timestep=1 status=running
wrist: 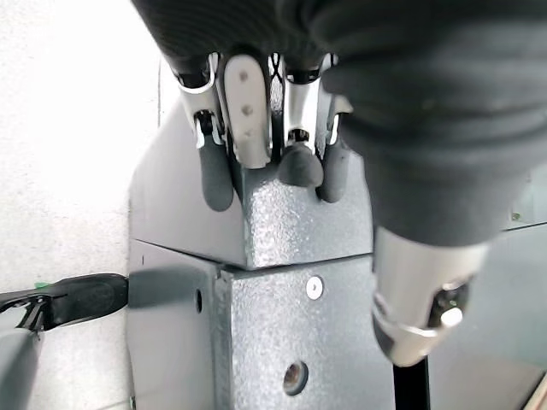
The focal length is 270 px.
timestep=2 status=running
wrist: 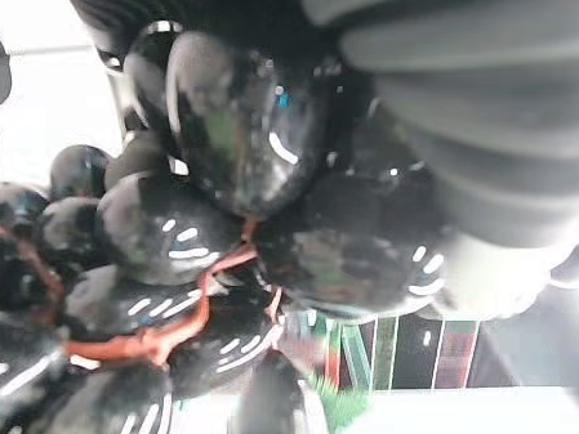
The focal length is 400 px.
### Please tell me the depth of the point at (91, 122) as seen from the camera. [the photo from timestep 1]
Approximately 48.9 centimeters.

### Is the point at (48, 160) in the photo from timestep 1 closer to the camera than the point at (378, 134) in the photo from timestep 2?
No.

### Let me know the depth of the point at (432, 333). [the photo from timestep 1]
Approximately 7.0 centimeters.

